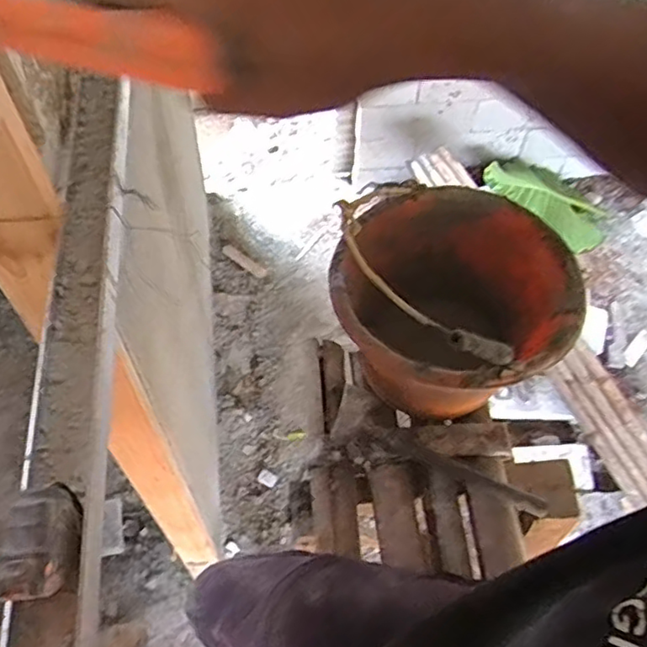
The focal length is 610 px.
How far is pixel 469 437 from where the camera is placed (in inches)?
31.13

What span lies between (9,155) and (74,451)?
0.317m

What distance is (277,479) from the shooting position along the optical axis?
252.3 centimetres

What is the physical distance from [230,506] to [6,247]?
1.879m

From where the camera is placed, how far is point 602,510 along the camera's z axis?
7.940ft

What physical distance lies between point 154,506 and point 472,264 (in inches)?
44.81

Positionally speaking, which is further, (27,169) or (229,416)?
(229,416)

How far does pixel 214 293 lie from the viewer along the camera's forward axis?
2943mm

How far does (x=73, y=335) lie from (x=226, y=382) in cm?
203.6

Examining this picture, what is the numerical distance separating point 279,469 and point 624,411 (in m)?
1.381

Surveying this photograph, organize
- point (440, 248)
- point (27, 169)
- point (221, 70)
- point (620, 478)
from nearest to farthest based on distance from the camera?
point (221, 70)
point (27, 169)
point (440, 248)
point (620, 478)

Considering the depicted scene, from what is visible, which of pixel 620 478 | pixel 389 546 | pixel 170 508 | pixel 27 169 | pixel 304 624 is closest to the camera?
pixel 304 624

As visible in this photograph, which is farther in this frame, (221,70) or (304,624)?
(304,624)

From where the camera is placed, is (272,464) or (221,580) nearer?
(221,580)

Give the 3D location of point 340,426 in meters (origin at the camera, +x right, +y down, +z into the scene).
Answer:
(0.021, 0.131, 0.779)

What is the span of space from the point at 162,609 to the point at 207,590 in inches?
71.63

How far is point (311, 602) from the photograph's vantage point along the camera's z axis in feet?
1.988

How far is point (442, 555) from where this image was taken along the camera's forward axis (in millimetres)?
733

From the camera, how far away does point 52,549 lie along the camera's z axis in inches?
20.53

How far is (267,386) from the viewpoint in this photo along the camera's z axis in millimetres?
2769

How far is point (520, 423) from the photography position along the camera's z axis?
260.5 cm

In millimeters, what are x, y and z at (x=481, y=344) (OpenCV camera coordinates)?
(151, 20, 591)

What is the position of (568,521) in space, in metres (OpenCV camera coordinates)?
(0.323, 0.261, 0.808)
